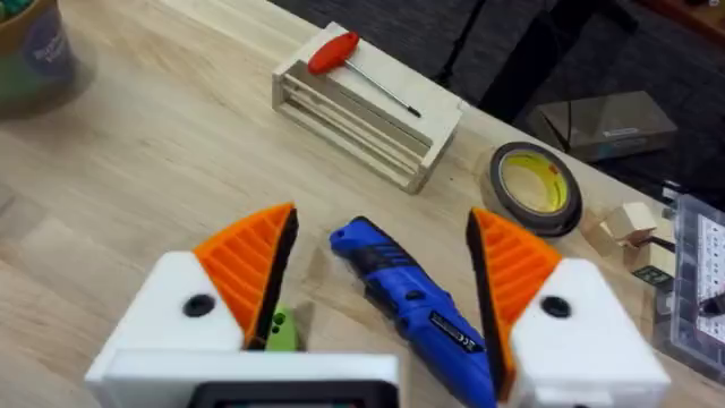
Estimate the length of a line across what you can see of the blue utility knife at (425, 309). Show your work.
True span ≈ 5.3 cm
Opposite edges: (399, 332), (446, 292)
Apparent span = √((446 − 399)² + (332 − 292)²) = 62 px
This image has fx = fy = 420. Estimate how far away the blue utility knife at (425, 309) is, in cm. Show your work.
Distance from the camera = focal length × true span ÷ apparent span = 420 × 5.3 ÷ 62 = 35.9 cm
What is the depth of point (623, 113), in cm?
179.9
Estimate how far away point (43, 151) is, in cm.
37.8
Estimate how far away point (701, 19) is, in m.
0.99
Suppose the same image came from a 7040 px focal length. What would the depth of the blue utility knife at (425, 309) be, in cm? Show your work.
Distance from the camera = focal length × true span ÷ apparent span = 7040 × 5.3 ÷ 62 = 601.8 cm
